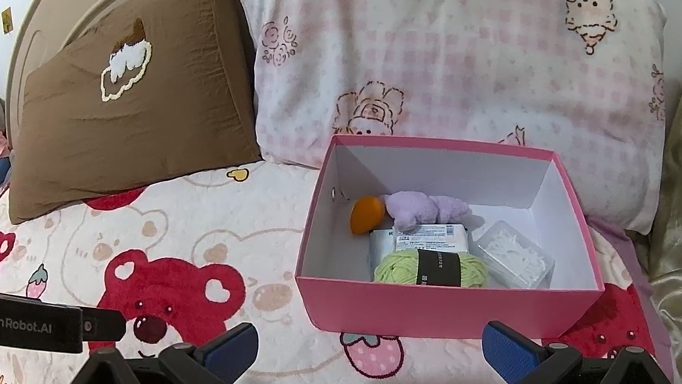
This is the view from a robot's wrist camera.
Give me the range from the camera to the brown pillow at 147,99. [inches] About 17 inches.
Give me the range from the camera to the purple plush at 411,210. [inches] About 16 inches.
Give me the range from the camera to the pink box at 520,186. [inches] About 17 inches.
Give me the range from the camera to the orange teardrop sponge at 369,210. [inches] About 17 inches.
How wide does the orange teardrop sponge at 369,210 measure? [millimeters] About 41 millimeters.
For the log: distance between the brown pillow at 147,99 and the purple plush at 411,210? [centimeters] About 44 centimeters.
